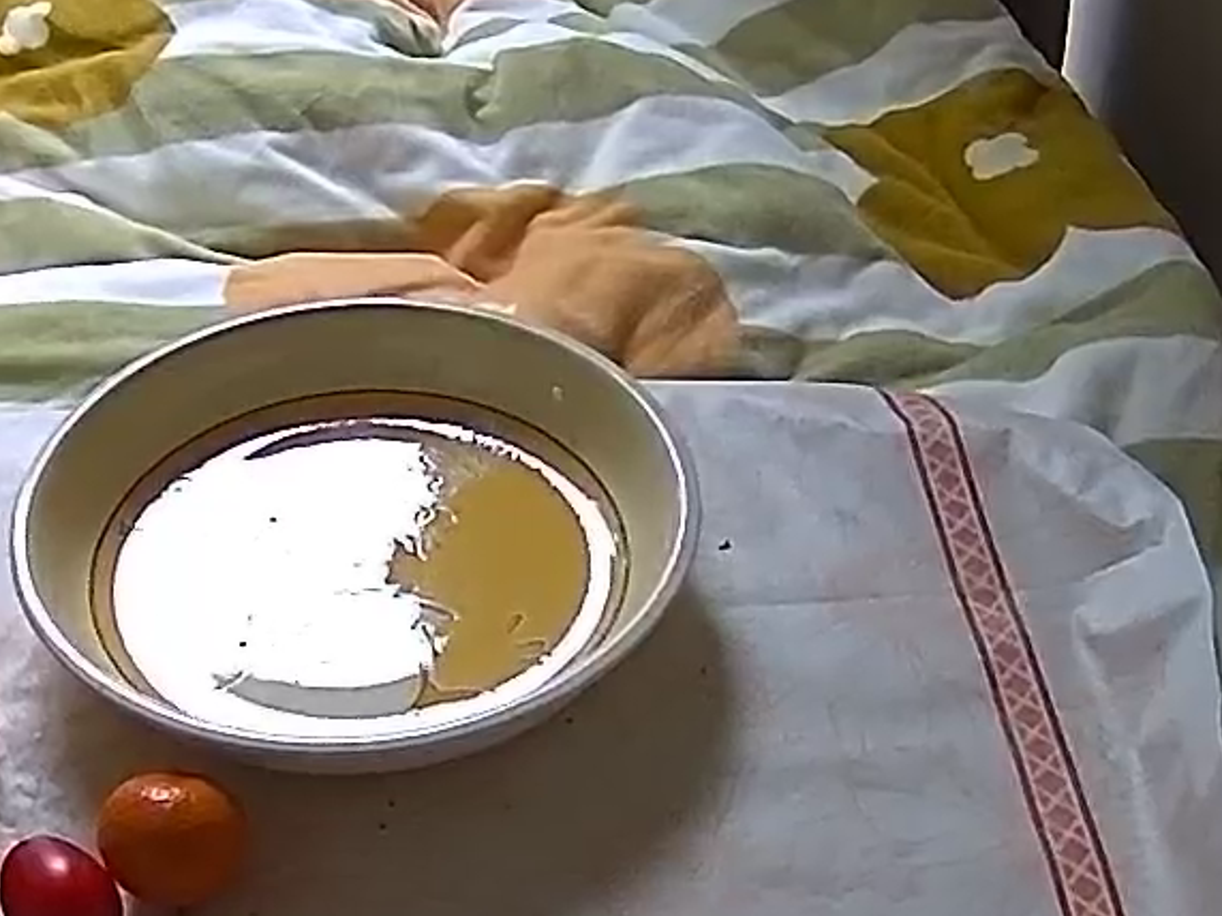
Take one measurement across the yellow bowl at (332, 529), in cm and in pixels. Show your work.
Real span ≈ 19.8 cm
Edges: (13, 536), (692, 536)
Apparent span = 692 − 13 = 679 px
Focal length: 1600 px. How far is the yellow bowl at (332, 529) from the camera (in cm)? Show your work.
Distance = focal length × real span ÷ apparent span = 1600 × 19.8 ÷ 679 = 46.7 cm
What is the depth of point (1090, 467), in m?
0.501
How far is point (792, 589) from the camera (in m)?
0.484
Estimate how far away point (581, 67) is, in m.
1.001
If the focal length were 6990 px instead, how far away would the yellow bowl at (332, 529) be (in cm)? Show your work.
Distance = focal length × real span ÷ apparent span = 6990 × 19.8 ÷ 679 = 203.8 cm
